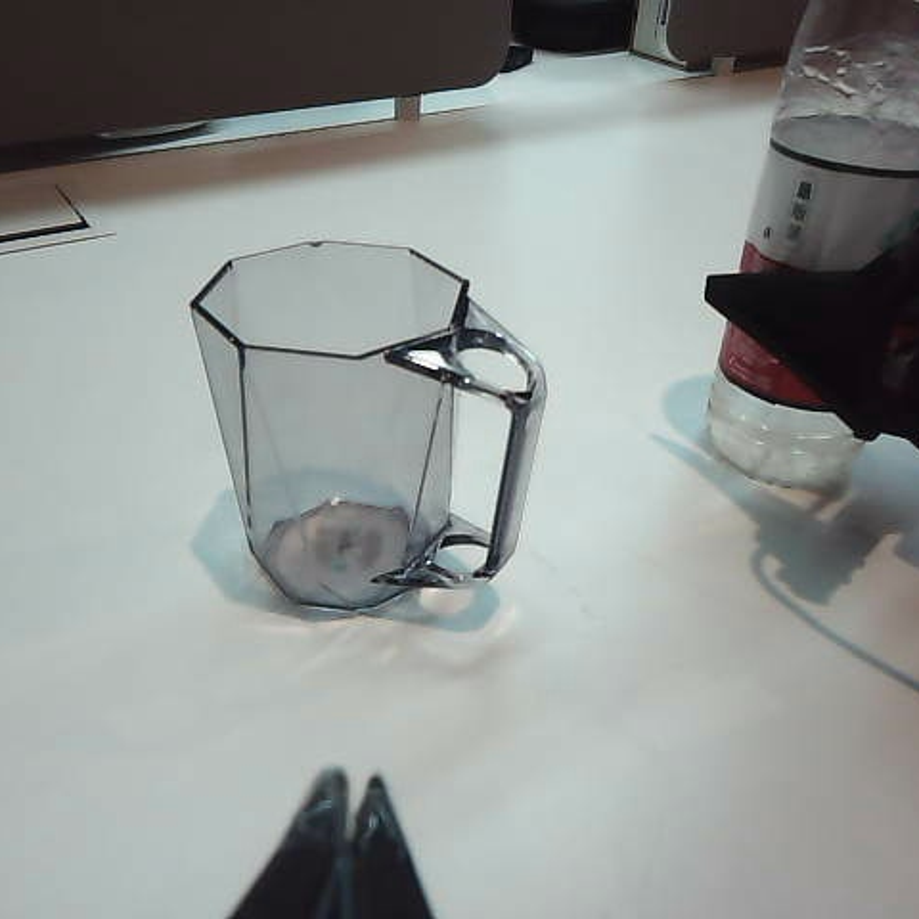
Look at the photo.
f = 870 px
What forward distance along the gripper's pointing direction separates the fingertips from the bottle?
About 22.8cm
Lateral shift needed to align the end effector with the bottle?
14.4cm to the right
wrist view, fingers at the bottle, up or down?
Up
